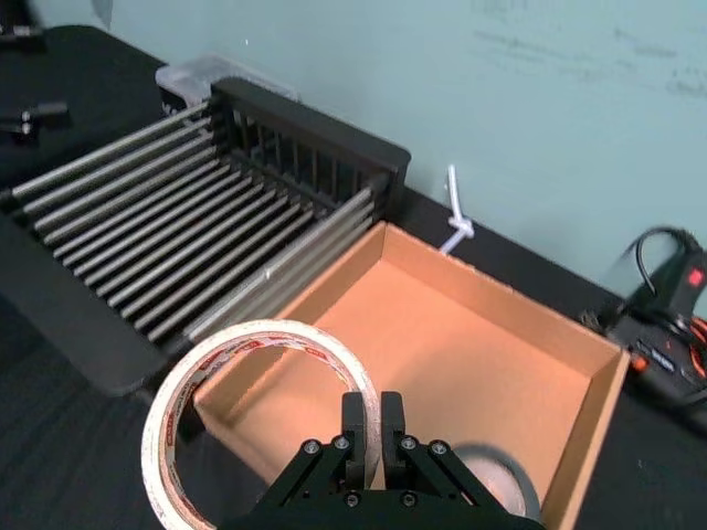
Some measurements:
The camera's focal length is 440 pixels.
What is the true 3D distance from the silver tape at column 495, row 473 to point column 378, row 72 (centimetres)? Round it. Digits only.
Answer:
35
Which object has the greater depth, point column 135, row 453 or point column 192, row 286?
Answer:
point column 192, row 286
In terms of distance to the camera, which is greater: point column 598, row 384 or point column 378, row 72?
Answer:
point column 378, row 72
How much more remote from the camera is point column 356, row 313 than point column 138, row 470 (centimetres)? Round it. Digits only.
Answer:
9
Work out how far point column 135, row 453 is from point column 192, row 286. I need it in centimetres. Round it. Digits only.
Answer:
12
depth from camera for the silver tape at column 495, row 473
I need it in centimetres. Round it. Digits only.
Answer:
24
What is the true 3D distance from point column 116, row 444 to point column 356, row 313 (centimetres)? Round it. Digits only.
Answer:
18
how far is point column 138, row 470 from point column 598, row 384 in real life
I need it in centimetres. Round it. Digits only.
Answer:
30
